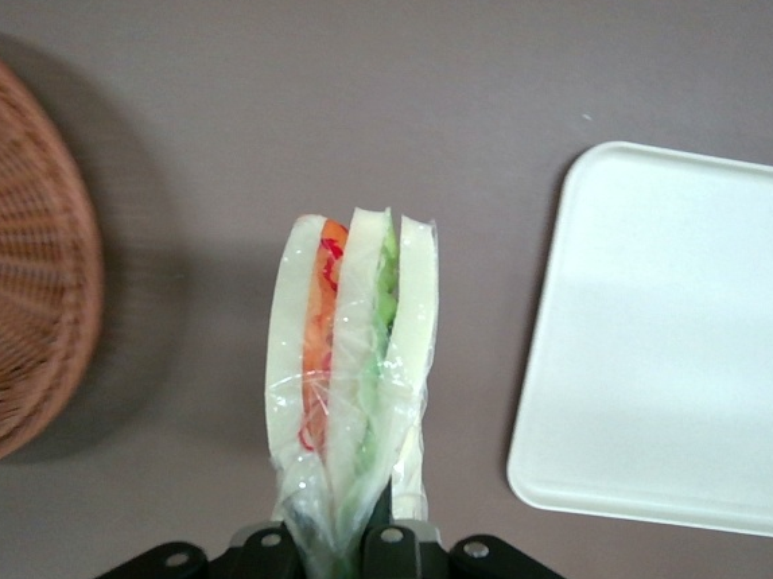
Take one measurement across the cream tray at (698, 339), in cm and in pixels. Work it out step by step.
True span: about 27.4 cm
Edge pixels: (673, 524), (717, 157)
Span in the image = sqrt((717 - 673)^2 + (524 - 157)^2) = 370 px
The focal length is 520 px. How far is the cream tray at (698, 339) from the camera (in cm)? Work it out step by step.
Depth = focal length * true span / span in the image = 520 * 27.4 / 370 = 38.5 cm
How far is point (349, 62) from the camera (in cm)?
33.1
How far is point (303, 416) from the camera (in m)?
0.13
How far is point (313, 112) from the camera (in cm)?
33.7
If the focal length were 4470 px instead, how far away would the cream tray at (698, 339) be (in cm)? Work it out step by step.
Depth = focal length * true span / span in the image = 4470 * 27.4 / 370 = 331.0 cm
